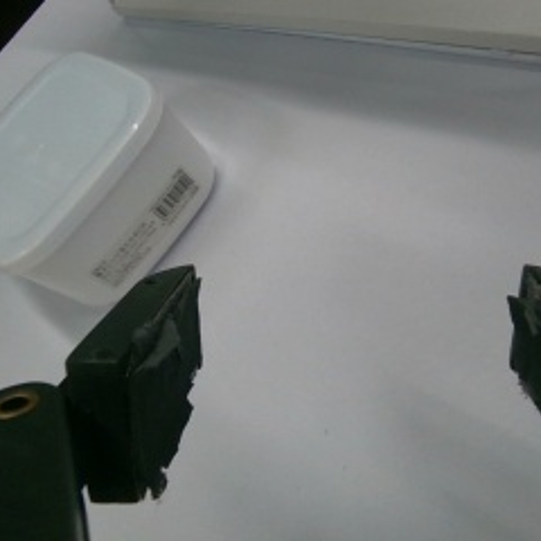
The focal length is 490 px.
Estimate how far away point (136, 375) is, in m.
0.07
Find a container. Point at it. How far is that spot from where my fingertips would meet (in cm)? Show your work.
Where the fingertips would meet: pixel (353, 298), depth ~ 11.2 cm
Container: pixel (80, 170), depth ~ 22.1 cm
Ahead = object depth - fingertip depth = 22.1 - 11.2 = 10.9 cm
Right of the fingertips ~ -11.5 cm
Down from the fingertips ~ -5.2 cm
Straight-line distance = sqrt(ahead**2 + right**2 + down**2) = sqrt(10.9**2 + (-11.5)**2 + (-5.2)**2) = 16.7 cm
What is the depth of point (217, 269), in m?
0.25
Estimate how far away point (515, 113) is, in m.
0.21
